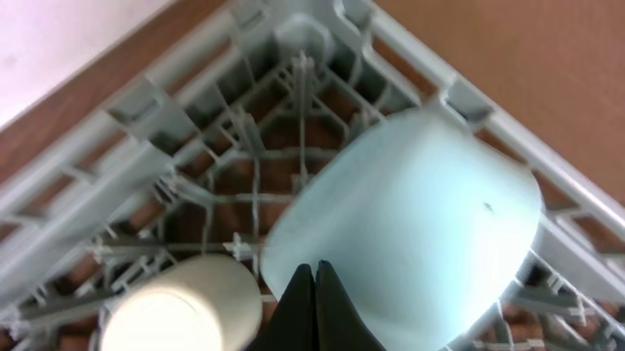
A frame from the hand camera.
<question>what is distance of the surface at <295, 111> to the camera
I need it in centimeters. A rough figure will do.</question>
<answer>27 centimeters</answer>
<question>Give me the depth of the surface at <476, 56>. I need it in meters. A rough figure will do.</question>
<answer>0.24 meters</answer>
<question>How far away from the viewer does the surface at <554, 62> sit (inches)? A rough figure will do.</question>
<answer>8 inches</answer>
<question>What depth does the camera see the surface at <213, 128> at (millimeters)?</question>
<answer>266 millimeters</answer>
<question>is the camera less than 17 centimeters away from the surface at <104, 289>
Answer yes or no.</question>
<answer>no</answer>
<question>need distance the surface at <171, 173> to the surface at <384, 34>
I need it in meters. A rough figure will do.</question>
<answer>0.19 meters</answer>
